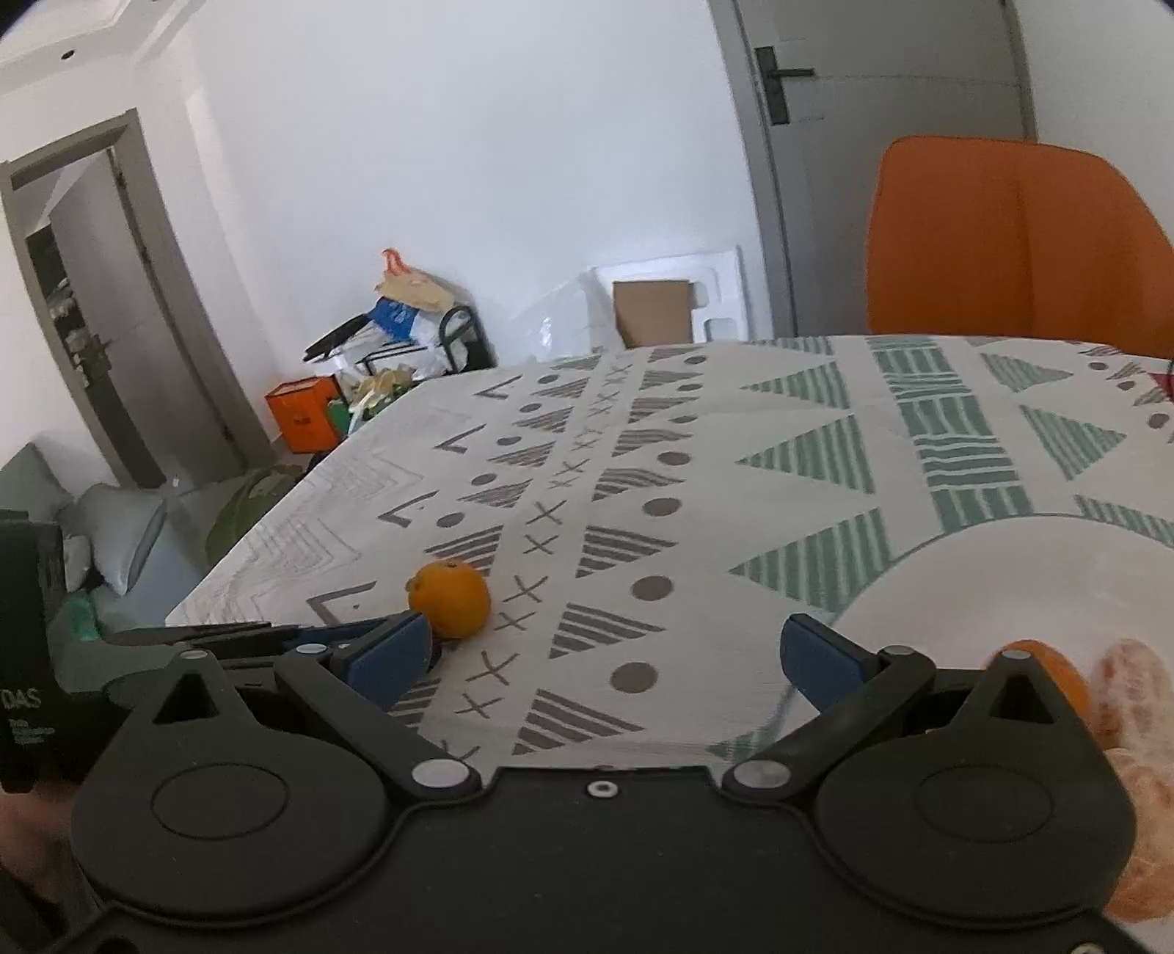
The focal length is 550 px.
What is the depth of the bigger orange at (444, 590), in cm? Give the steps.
True size ~ 4.0 cm
Endpoints: (423, 566), (481, 631)
Size in pixels = sqrt((481 - 423)**2 + (631 - 566)**2) = 87 px
Depth = focal length * true size / size in pixels = 550 * 4.0 / 87 = 25.3 cm
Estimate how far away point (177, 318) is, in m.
2.009
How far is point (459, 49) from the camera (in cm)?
127.9
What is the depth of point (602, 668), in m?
0.217
